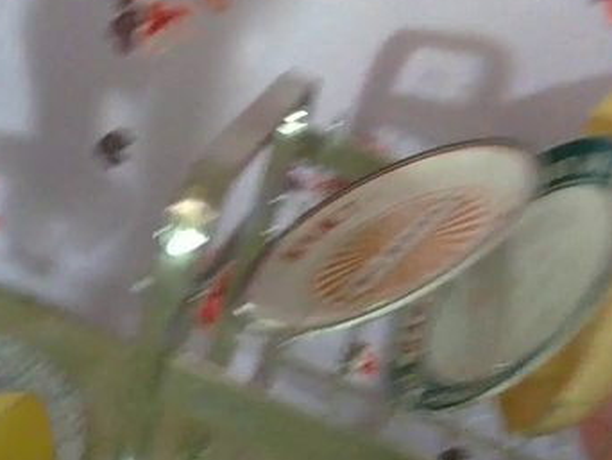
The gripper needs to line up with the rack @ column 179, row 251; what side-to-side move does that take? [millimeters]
left 80
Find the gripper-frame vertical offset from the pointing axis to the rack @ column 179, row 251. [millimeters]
down 100
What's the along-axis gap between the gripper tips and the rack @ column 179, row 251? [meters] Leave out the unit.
0.192
